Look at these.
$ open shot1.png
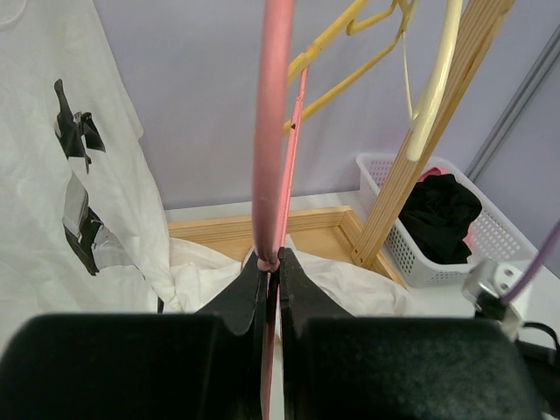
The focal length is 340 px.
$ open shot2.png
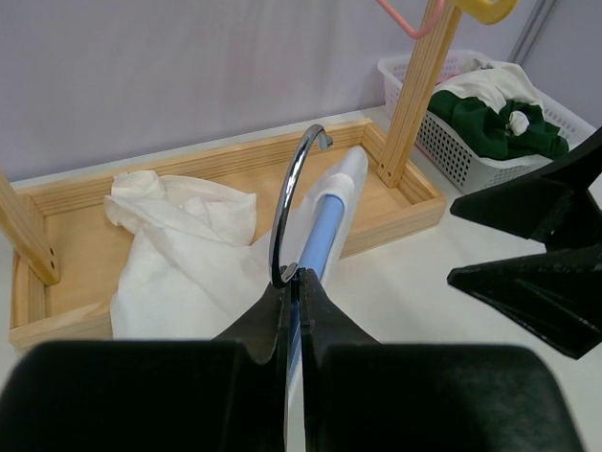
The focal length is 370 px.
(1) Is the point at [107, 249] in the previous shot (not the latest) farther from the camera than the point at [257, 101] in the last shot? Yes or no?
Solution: no
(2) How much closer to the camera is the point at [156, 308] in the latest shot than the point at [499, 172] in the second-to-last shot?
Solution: 53.3 centimeters
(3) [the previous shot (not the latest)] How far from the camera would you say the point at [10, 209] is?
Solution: roughly 22.4 centimeters
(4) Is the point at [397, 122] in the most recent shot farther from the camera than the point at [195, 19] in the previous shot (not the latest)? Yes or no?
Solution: yes
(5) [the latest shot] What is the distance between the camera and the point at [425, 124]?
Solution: roughly 65.9 centimeters
